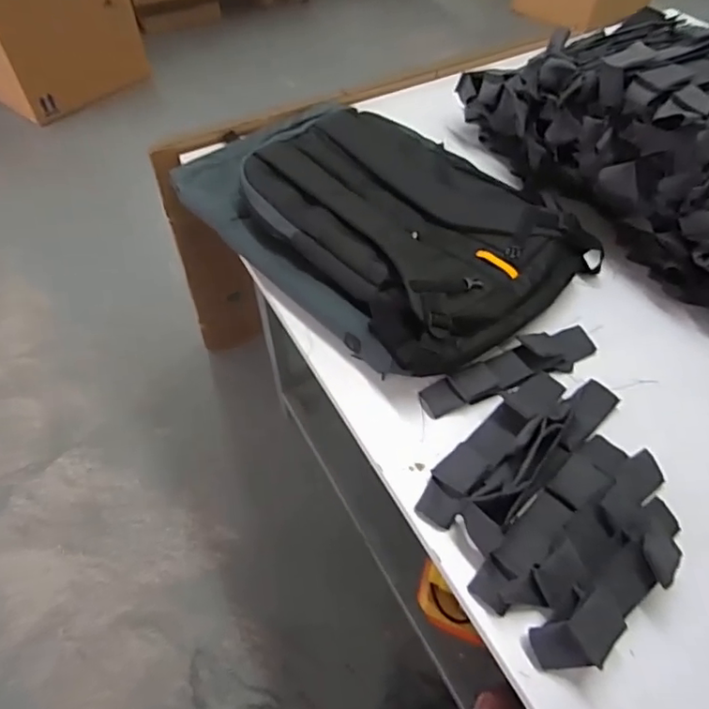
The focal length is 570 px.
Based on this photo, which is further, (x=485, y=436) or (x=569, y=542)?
(x=485, y=436)

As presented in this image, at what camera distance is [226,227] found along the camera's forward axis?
2.765 feet

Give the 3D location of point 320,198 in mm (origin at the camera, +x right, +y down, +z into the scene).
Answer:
(-48, -219, 794)

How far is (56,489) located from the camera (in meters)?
1.517

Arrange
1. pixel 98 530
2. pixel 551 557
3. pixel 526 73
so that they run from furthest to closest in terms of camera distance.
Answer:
pixel 98 530 → pixel 526 73 → pixel 551 557

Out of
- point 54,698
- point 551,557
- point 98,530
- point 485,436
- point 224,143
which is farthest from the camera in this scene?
point 98,530

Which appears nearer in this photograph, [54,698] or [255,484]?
[54,698]

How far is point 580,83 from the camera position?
0.775 meters

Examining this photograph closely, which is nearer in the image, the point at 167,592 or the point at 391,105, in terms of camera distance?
the point at 391,105

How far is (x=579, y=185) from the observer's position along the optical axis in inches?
34.92

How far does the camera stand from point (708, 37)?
0.718 metres

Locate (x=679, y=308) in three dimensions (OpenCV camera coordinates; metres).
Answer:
(0.444, -0.063, 0.773)

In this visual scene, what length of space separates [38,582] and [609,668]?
135.4 cm

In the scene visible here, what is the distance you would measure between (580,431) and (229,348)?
1160 millimetres

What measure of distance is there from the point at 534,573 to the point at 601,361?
319 mm

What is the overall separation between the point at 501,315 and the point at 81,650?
4.053ft

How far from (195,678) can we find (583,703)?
0.988 m

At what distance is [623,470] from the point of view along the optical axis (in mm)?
605

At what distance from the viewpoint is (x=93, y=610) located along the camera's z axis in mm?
1344

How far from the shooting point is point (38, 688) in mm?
1253

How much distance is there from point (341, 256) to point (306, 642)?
87.4 cm

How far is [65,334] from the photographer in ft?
6.132

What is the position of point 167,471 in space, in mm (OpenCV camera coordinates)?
(-502, 313, 1518)
